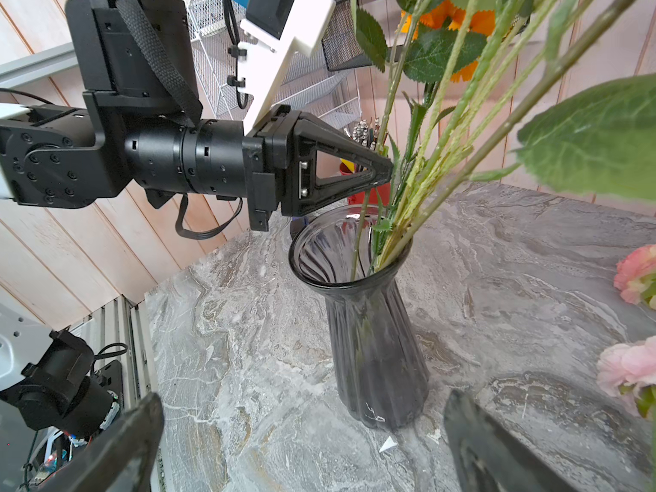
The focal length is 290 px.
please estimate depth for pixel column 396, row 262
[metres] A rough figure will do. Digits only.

0.21

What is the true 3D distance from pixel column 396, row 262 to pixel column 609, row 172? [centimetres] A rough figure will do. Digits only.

13

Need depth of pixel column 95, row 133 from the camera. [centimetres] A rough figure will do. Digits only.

18

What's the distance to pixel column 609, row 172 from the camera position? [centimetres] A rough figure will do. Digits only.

9

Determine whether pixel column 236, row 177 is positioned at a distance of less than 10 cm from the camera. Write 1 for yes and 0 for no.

0

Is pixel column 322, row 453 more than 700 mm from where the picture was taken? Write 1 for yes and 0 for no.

0

